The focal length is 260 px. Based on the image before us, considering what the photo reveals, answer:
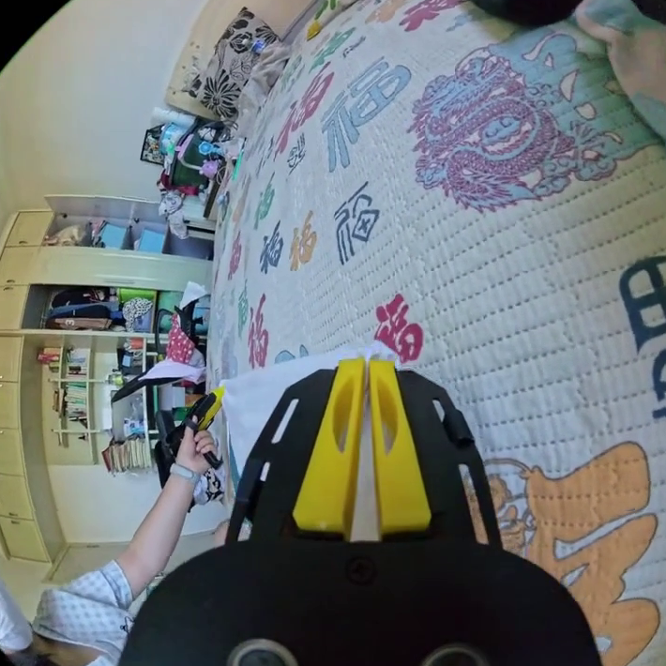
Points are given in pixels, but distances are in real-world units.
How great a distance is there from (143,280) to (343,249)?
2528 mm

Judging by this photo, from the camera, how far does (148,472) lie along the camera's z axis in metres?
1.967

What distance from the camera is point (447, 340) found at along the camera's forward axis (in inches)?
5.06

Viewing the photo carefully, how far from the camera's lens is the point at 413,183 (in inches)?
6.20

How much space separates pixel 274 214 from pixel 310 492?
39.5cm

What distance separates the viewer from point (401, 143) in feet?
0.559

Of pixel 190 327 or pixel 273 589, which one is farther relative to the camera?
pixel 190 327

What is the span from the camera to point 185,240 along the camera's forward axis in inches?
97.93

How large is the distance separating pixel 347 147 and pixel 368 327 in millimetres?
188

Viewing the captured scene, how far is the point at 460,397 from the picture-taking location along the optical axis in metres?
0.119

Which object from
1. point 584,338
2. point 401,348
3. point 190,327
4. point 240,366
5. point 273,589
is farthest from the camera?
point 190,327

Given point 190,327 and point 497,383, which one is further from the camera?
point 190,327

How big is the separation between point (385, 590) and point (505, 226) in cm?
14.4

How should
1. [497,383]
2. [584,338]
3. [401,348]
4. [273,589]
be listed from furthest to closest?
[401,348] > [497,383] > [584,338] > [273,589]

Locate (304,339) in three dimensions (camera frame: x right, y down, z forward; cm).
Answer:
(-2.8, 0.5, 26.0)

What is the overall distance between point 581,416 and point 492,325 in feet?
0.185

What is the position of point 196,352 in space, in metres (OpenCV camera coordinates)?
(-0.715, 0.083, 1.290)

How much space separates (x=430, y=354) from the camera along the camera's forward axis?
0.137 m

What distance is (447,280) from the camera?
0.131 meters

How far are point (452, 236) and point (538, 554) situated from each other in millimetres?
168

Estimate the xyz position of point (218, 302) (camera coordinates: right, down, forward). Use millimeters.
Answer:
(-340, -95, 751)

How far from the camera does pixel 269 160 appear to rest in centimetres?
47.6

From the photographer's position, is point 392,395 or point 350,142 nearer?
point 392,395
